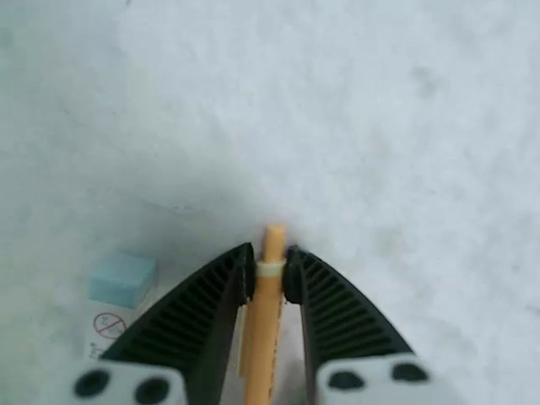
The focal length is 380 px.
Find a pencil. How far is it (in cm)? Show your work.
Pixel: (269, 286)
Opposite edges: (247, 313), (280, 316)
Span in the image = √((280 - 247)² + (316 - 313)²) = 33 px
Physical span ≈ 1.2 cm
Depth = focal length · physical span / span in the image = 380 · 1.2 / 33 = 13.8 cm
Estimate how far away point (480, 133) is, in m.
0.118
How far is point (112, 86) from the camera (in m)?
0.119
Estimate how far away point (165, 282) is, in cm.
14.5
